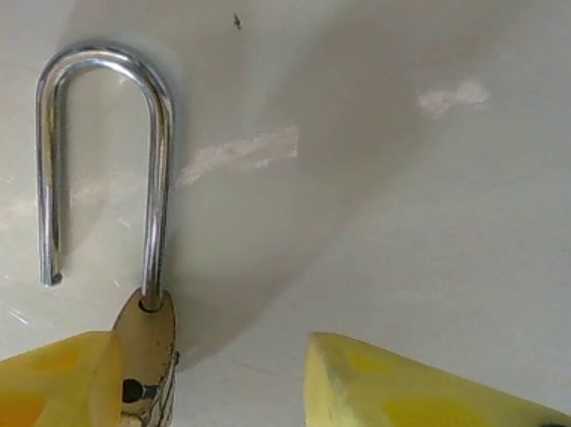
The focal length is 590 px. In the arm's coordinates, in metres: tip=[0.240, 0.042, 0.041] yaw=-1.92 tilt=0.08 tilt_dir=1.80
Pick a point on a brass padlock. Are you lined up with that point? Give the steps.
Brass padlock: at (143, 328)
Spot straight below the gripper: (222, 254)
Error right in the picture ≈ -0.015 m
Error up in the picture ≈ -0.012 m
Picture right, in the arm's axes = (cos(yaw), sin(yaw)) = (cos(-1.92), sin(-1.92)) = (-0.342, -0.940)
Picture up, in the arm's axes = (-sin(yaw), cos(yaw)) = (0.940, -0.342)
Move = error right * picture right + error up * picture up = -0.015 * (-0.342, -0.940) + (-0.012) * (0.940, -0.342) = (-0.006, 0.018) m
Goal = tip + move = (0.240, 0.042) + (-0.006, 0.018) = (0.234, 0.060) m
Length of the move = sqrt((-0.006)^2 + 0.018^2) = 0.019 m
Lined up (within 0.02 m)? 0.019 < 0.02, so yes
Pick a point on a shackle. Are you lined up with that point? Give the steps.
Shackle: at (80, 59)
Spot straight below the gripper: (222, 254)
Error right in the picture ≈ -0.024 m
Error up in the picture ≈ 0.040 m
Picture right, in the arm's axes = (cos(yaw), sin(yaw)) = (cos(-1.92), sin(-1.92)) = (-0.342, -0.940)
Picture up, in the arm's axes = (-sin(yaw), cos(yaw)) = (0.940, -0.342)
Move = error right * picture right + error up * picture up = -0.024 * (-0.342, -0.940) + 0.040 * (0.940, -0.342) = (0.046, 0.009) m
Goal = tip + move = (0.240, 0.042) + (0.046, 0.009) = (0.286, 0.051) m
Length of the move = sqrt(0.046^2 + 0.009^2) = 0.047 m
Lined up (within 0.02 m)? 0.047 >= 0.02, so no
